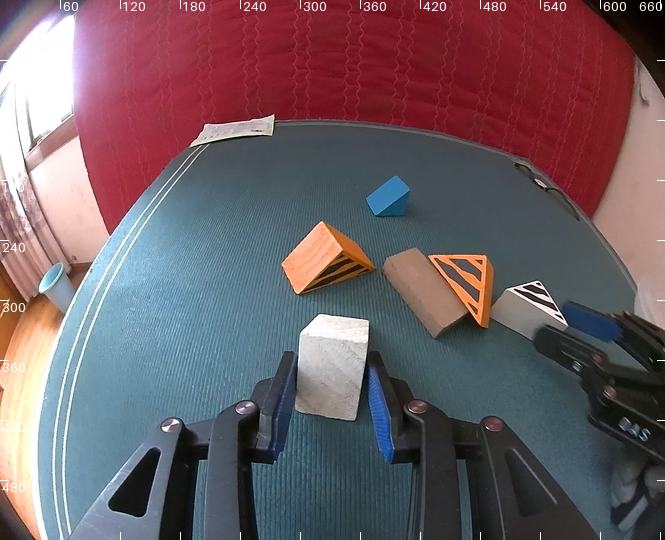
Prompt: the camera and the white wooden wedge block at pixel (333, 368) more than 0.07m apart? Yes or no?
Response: Yes

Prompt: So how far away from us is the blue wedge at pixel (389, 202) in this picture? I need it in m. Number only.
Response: 0.209

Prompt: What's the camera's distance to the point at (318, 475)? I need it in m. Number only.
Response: 0.095

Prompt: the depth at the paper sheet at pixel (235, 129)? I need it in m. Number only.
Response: 0.360

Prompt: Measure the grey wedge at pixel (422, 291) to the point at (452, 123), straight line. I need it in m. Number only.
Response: 0.512

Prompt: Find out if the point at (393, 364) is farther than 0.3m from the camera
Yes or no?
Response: No

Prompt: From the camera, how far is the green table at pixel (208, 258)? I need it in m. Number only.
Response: 0.175

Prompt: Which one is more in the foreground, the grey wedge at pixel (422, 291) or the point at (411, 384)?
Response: point at (411, 384)

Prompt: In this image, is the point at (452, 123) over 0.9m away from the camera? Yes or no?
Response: No

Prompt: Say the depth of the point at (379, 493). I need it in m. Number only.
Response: 0.090

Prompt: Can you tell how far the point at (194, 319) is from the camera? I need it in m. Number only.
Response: 0.142

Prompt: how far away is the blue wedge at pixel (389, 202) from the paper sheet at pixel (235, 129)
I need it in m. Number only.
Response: 0.339

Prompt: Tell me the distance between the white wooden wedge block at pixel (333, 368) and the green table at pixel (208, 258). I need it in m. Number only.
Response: 0.129

